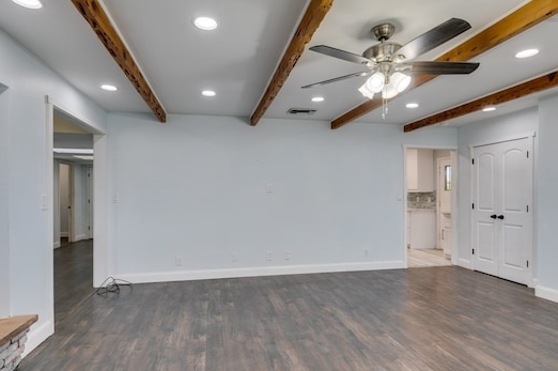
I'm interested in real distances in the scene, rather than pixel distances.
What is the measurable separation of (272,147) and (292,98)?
1.21 metres

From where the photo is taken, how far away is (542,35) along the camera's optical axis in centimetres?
244

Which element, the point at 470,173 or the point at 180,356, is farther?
the point at 470,173

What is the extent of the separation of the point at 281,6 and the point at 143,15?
0.94 m

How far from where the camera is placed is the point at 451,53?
8.79 feet

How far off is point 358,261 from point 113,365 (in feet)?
13.0

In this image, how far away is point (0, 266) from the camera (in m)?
2.28

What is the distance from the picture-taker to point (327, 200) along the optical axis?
206 inches

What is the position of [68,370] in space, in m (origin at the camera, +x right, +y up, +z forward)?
(-1.57, -1.38, 2.27)

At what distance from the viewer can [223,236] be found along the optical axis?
4.88 m

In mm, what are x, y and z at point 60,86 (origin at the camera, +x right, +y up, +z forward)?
(-2204, 998, 3129)

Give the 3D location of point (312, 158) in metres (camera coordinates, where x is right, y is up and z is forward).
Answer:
(0.56, 0.44, 5.23)

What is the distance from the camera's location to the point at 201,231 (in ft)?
15.8

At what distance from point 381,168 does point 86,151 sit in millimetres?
5820

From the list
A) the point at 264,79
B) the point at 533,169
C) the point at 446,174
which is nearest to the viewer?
the point at 264,79

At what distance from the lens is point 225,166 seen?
493 centimetres

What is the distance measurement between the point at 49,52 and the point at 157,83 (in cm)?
102

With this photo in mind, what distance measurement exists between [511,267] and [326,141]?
3397 mm

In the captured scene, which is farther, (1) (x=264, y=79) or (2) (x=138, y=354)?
(1) (x=264, y=79)

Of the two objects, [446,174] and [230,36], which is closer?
[230,36]

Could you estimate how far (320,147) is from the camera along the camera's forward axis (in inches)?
207

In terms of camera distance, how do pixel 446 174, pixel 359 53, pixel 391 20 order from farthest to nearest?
pixel 446 174, pixel 359 53, pixel 391 20

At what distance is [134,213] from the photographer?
4.60 m
